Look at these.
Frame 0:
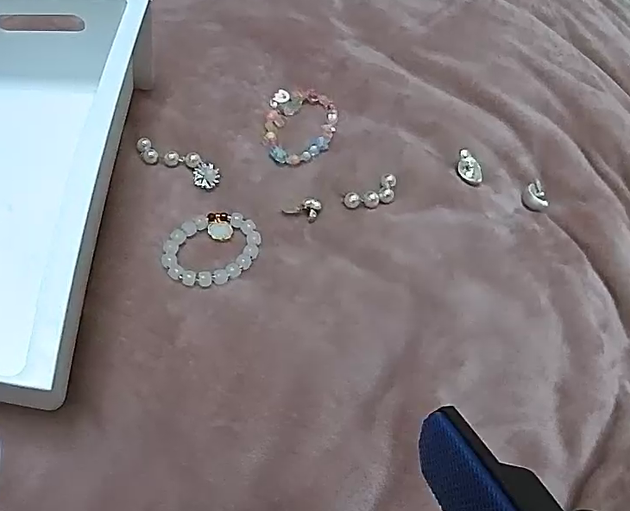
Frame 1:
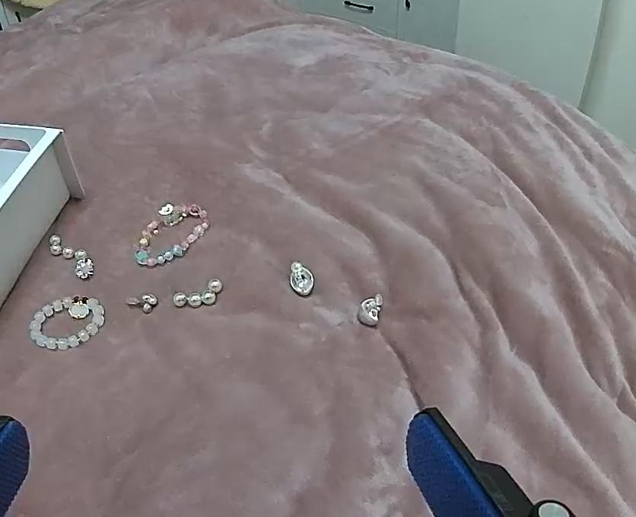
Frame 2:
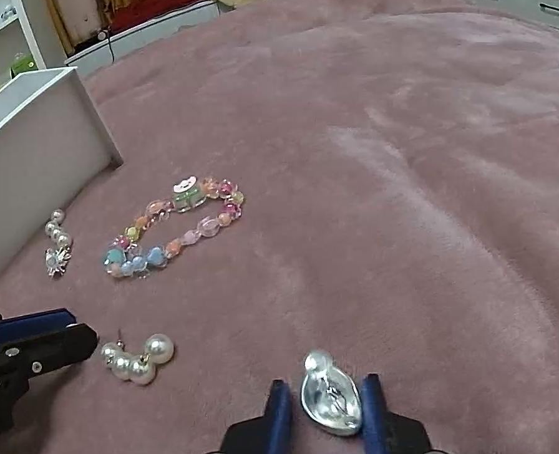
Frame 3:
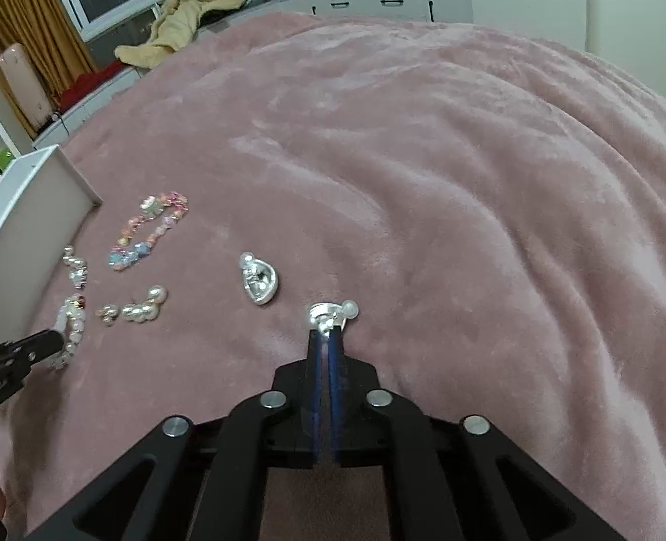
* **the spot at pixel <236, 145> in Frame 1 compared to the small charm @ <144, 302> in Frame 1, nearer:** small charm @ <144, 302> in Frame 1
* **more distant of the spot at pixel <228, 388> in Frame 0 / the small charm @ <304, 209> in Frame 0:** small charm @ <304, 209> in Frame 0
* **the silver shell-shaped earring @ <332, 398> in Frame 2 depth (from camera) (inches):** 4
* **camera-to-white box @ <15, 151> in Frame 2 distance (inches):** 9
